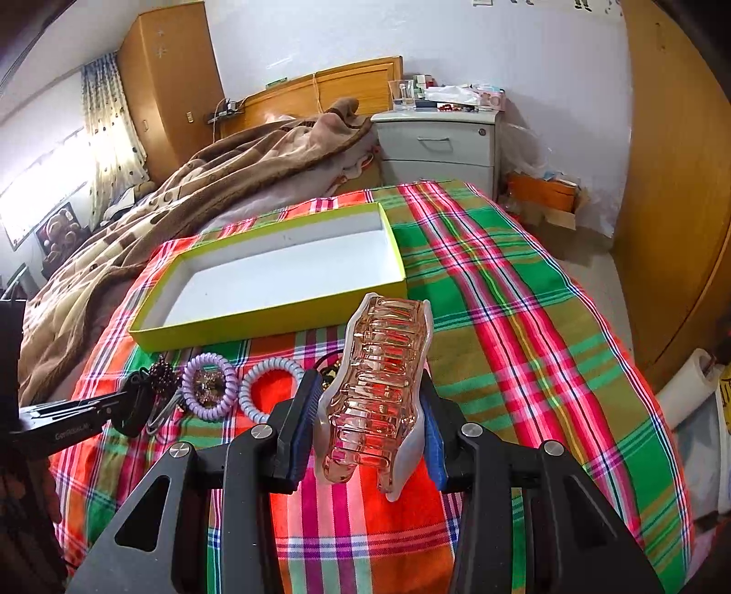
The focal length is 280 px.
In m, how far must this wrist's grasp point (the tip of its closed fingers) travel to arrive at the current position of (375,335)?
0.031

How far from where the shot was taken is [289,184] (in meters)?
0.643

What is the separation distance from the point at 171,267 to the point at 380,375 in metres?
0.334

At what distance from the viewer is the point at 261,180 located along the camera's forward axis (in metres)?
0.601

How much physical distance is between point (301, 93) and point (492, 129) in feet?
3.622

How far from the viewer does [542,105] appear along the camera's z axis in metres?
0.753

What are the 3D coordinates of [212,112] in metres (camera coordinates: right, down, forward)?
(-1.109, -1.427, 1.473)

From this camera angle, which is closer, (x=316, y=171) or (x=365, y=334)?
(x=365, y=334)

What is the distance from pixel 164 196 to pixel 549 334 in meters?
1.271

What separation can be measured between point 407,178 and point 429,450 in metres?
0.936

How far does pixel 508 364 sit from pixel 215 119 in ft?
7.122

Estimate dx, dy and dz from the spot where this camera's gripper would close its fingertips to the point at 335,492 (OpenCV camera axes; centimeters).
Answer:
(-1.6, 6.5, 0.0)

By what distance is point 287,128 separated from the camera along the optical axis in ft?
3.360

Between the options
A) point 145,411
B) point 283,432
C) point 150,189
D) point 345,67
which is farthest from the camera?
point 150,189

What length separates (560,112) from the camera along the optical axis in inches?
28.47

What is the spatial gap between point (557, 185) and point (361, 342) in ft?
3.658

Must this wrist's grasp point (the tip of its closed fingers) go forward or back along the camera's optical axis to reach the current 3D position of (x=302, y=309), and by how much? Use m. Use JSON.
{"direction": "forward", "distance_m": 0.082}

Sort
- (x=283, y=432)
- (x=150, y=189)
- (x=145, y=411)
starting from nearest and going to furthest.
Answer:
(x=283, y=432) < (x=145, y=411) < (x=150, y=189)

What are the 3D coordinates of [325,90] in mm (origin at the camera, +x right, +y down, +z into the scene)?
(-190, -1095, 1106)

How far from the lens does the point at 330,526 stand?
0.376ft

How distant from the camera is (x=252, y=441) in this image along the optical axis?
0.068 m

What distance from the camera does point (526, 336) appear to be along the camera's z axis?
18.3 centimetres

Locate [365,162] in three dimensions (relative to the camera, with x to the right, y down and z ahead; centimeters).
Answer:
(0.8, -49.7, 88.2)

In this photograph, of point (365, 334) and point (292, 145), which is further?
point (292, 145)

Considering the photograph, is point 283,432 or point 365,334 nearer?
point 283,432

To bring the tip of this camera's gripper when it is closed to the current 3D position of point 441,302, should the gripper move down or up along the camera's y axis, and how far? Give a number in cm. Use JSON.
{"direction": "up", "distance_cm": 4.0}

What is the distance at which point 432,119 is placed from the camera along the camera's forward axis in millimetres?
687
